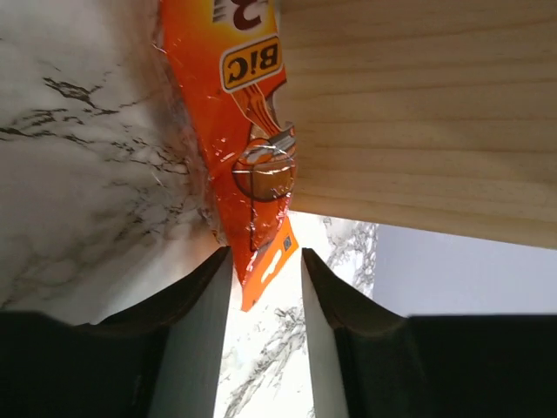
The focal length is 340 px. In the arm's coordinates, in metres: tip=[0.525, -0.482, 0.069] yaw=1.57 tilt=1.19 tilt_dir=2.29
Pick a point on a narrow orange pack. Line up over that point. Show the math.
Narrow orange pack: at (219, 45)
Going straight down, the gripper lands at: (238, 251)
Gap right in the image ≈ -0.013 m
Gap up in the image ≈ 0.084 m
Image right, in the arm's axes = (cos(yaw), sin(yaw)) = (cos(1.57), sin(1.57)) = (0.001, 1.000)
Image up, in the arm's axes = (-sin(yaw), cos(yaw)) = (-1.000, 0.001)
Move = gap right · image right + gap up · image up = -0.013 · (0.001, 1.000) + 0.084 · (-1.000, 0.001) = (-0.084, -0.013) m
Goal = tip + move = (0.525, -0.482) + (-0.084, -0.013) = (0.441, -0.495) m
Length of the move = √((-0.084)² + (-0.013)²) = 0.085 m
Lined up before moving (within 0.02 m)? 0.085 ≥ 0.02, so no
